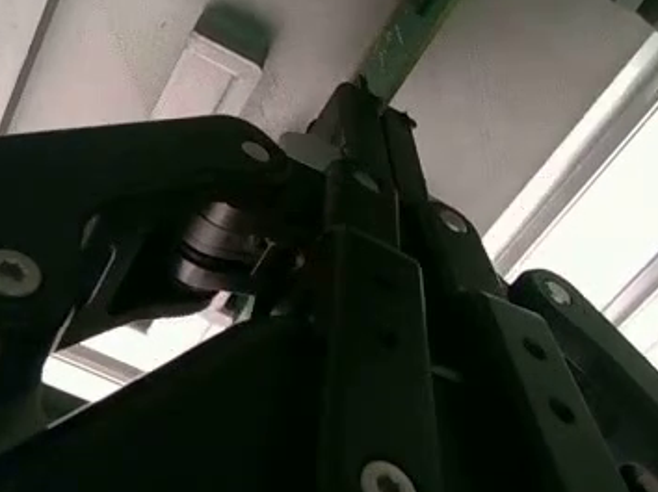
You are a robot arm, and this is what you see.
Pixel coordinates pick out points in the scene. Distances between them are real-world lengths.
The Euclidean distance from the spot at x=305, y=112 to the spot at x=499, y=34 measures five centimetres.
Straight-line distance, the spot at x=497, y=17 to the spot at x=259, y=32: five centimetres.
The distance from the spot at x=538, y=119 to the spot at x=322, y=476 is thirteen centimetres.
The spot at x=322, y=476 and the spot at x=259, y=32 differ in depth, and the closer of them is the spot at x=322, y=476.
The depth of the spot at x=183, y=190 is ten centimetres.
